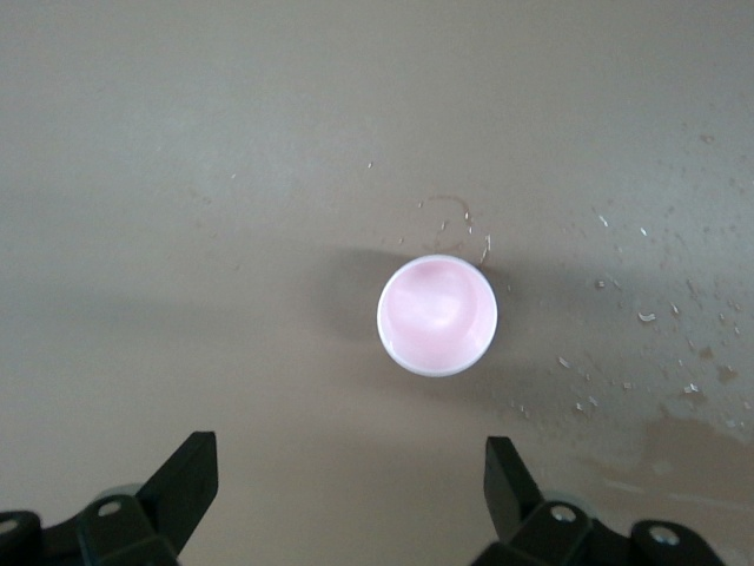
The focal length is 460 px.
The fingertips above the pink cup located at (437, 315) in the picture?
no
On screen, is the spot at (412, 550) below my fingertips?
yes
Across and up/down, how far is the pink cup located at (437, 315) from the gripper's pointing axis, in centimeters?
right: 5.2 and up: 2.7
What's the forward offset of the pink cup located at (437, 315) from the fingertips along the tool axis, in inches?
6.9
